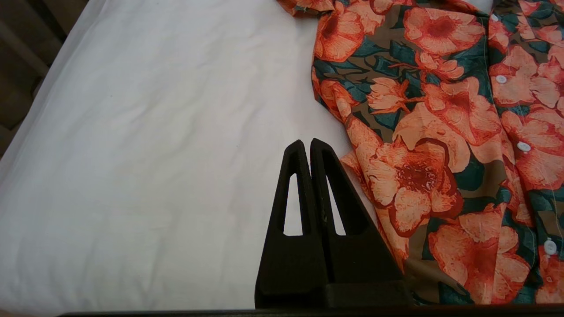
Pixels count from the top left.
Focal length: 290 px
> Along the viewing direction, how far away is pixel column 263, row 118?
33 centimetres
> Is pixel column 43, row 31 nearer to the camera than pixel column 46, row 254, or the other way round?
Pixel column 46, row 254
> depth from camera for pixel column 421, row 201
26 centimetres
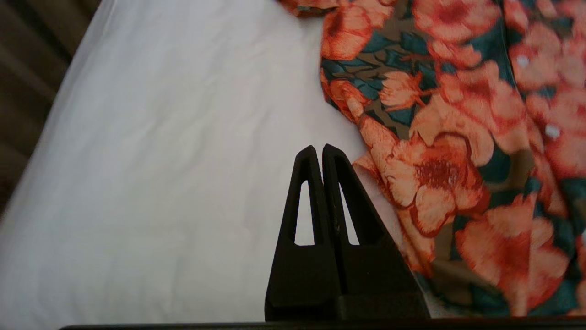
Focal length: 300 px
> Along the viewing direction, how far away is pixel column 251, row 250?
28 centimetres
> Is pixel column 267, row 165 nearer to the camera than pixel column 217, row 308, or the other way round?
Pixel column 217, row 308
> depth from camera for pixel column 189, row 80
37 centimetres
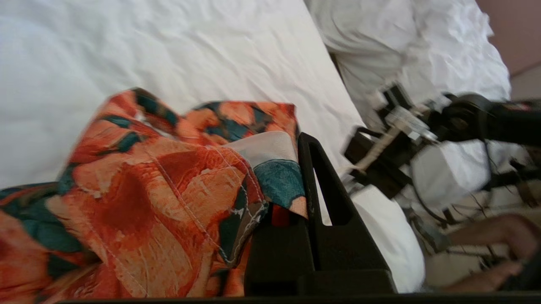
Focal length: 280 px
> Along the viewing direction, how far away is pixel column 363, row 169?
42 centimetres
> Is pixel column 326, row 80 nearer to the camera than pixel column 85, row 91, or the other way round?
Pixel column 85, row 91
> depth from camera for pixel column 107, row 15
43 centimetres
